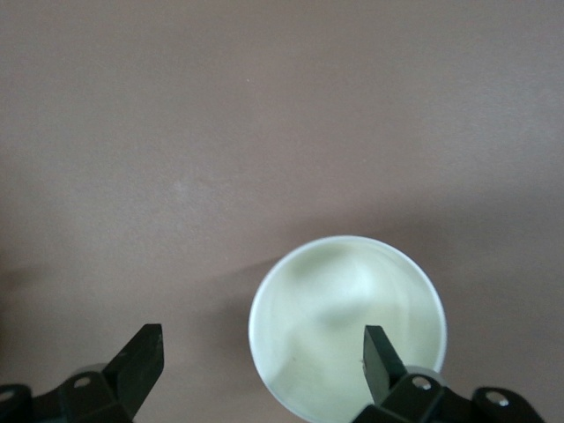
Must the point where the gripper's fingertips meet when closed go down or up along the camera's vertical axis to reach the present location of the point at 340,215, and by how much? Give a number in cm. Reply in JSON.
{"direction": "up", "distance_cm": 6.2}

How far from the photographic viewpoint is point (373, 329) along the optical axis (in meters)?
0.143

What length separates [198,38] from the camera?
22.4 cm

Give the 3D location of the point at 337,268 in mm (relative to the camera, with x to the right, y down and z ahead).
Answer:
(32, 33, 211)

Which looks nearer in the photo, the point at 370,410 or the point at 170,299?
the point at 370,410

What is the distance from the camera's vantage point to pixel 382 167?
0.712 feet

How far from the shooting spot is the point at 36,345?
226 mm

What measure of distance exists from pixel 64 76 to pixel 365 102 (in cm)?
20.1

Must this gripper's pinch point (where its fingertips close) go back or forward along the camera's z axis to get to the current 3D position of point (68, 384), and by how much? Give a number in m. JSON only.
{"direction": "back", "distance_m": 0.060}

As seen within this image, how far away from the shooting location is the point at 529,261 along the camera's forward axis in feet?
0.696

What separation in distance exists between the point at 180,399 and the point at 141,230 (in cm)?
11.3

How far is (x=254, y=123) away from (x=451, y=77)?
0.129m

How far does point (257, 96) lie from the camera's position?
221mm

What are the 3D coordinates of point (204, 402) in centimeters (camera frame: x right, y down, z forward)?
(-5.2, 12.2, 22.1)

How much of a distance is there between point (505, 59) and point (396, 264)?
15.1 cm

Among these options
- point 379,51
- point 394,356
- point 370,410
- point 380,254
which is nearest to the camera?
point 370,410

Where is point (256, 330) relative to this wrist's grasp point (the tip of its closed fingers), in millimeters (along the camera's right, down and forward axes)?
(-2, -12, -14)

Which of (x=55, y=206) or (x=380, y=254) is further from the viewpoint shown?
(x=55, y=206)

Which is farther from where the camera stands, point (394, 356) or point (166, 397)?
point (166, 397)

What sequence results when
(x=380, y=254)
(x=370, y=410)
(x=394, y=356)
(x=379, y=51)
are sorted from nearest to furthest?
(x=370, y=410) < (x=394, y=356) < (x=380, y=254) < (x=379, y=51)

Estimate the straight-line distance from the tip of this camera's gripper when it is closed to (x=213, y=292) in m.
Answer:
0.068

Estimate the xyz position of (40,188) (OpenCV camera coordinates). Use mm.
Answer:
(-165, -18, 227)

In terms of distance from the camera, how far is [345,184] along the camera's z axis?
21.8cm

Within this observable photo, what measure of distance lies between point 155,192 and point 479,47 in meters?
0.228

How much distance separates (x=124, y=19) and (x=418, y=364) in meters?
0.272

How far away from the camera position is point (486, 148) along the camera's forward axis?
21.4cm

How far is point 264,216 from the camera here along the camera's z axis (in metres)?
0.220
